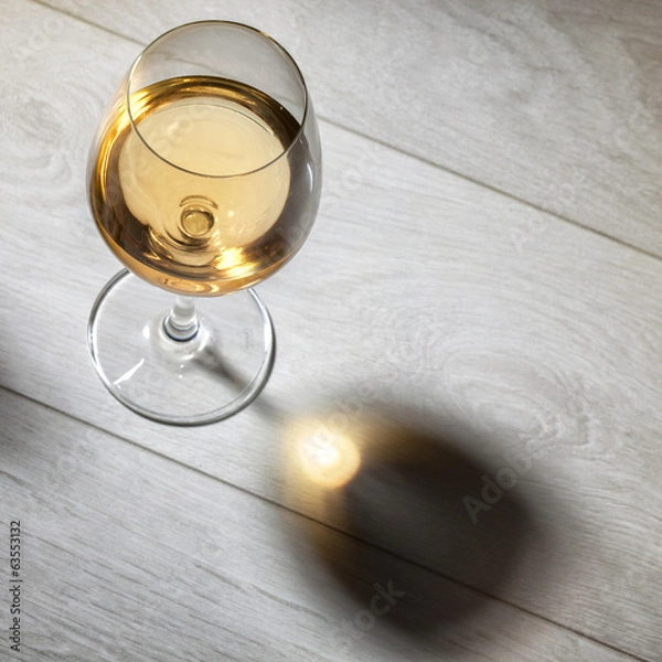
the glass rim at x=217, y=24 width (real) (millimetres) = 58
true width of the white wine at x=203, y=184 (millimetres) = 77
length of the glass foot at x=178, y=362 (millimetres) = 77
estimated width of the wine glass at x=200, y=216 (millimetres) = 73
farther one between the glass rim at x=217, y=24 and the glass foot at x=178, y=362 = glass foot
